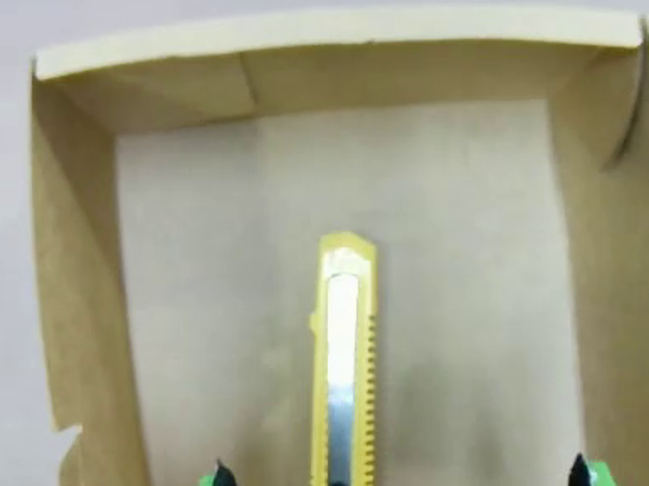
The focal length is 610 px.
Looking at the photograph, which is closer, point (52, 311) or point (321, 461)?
point (52, 311)

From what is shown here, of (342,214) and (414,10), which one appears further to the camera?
(342,214)

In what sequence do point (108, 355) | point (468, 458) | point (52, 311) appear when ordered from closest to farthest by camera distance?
1. point (52, 311)
2. point (108, 355)
3. point (468, 458)

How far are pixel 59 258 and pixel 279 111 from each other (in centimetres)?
10.5

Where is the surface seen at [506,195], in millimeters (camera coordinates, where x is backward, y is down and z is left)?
(-241, -20, -74)

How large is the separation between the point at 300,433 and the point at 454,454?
0.204ft

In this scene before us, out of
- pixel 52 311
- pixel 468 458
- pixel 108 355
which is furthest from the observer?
pixel 468 458

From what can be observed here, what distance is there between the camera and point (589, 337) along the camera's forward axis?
22.9 centimetres

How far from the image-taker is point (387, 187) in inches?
9.50

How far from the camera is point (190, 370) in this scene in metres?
0.234

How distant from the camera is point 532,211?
0.240m

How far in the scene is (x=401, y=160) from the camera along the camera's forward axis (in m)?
0.242

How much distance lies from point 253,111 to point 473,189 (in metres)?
0.092

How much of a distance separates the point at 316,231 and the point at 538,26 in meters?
0.117

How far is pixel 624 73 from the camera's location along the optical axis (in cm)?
17.3

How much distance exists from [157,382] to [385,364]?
9.1cm

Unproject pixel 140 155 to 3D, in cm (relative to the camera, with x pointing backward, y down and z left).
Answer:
(-24.4, -3.7, 7.6)

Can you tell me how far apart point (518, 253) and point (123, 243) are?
16.0 cm

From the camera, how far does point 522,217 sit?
24.0cm

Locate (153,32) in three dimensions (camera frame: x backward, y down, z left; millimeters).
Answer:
(-158, -58, 47)

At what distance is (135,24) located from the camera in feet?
0.830

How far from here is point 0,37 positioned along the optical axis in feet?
0.830
